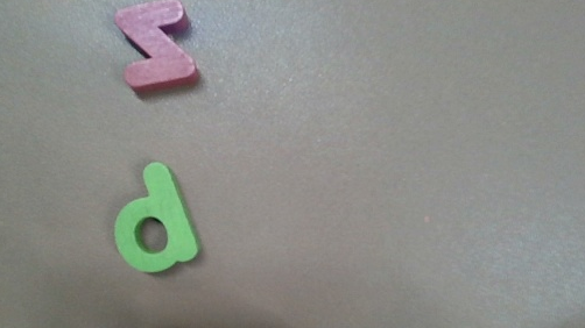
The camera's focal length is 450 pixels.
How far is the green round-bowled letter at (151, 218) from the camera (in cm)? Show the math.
True size: about 2.4 cm
Edge pixels: (114, 231), (185, 207)
Size in the image = sqrt((185 - 114)^2 + (231 - 207)^2) = 75 px
Depth = focal length * true size / size in the image = 450 * 2.4 / 75 = 14.4 cm
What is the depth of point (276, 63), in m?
0.14
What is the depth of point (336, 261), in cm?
14.8
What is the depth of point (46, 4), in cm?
14.5
